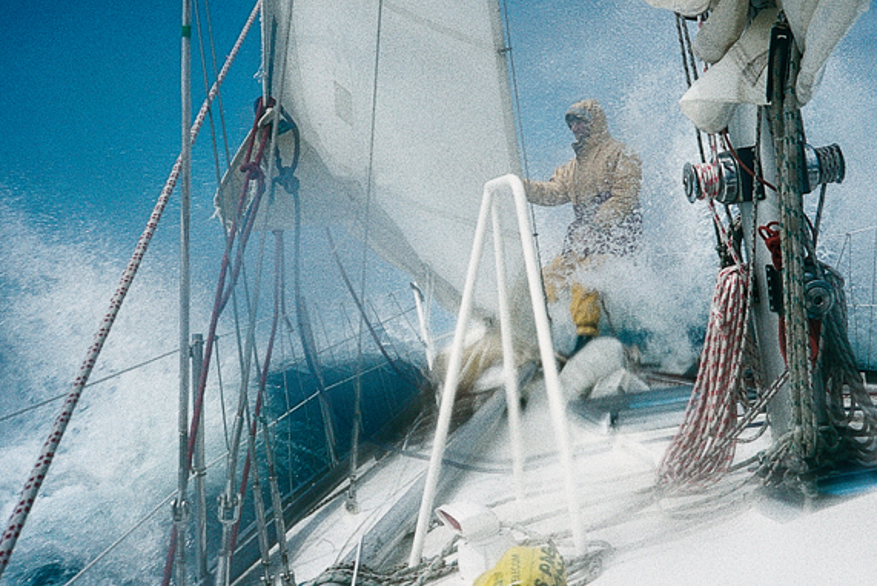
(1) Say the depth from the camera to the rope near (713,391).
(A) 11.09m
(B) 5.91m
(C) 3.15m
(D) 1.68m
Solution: (D) 1.68m
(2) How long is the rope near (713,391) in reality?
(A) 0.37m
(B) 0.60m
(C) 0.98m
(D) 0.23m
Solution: (B) 0.60m
